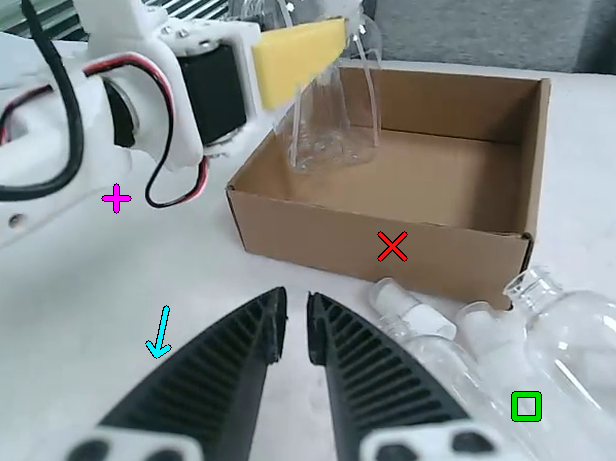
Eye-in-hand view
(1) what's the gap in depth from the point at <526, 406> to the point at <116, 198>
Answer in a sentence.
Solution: Along the viewing axis, the point at <116, 198> lies beyond the point at <526, 406> by 12.9 centimeters.
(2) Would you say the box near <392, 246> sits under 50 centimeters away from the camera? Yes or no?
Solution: yes
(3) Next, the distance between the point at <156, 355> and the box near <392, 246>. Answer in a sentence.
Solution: distance from the point at <156, 355> to the box near <392, 246> is roughly 13.0 centimeters
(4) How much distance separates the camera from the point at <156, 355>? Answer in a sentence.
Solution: Along the camera's viewing axis, the point at <156, 355> is 23.4 centimeters out.
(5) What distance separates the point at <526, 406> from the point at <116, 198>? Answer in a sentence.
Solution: Taking depth into account, the point at <526, 406> and the point at <116, 198> are 27.8 centimeters apart.
